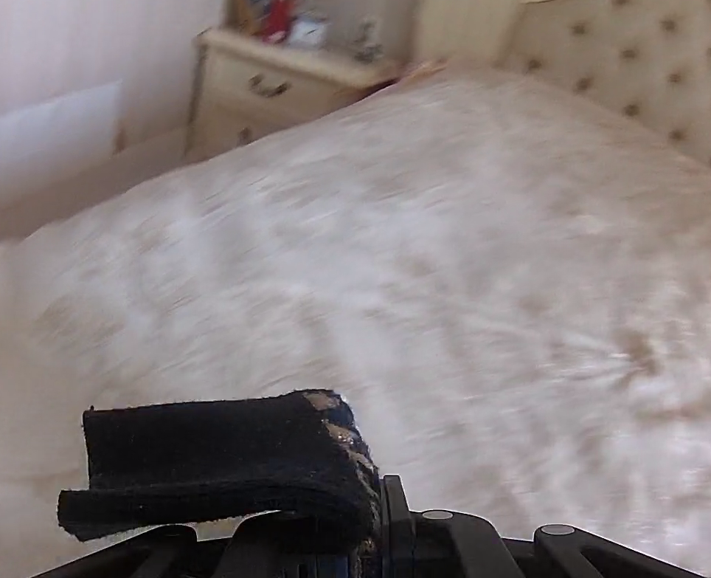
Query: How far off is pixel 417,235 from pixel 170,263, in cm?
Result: approx. 28.0 cm
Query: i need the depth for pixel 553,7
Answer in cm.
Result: approx. 134.7 cm
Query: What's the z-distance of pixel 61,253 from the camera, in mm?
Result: approx. 369 mm
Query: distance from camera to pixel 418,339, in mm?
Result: approx. 452 mm
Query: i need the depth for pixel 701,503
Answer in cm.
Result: approx. 39.6 cm
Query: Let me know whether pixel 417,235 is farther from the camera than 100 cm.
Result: no
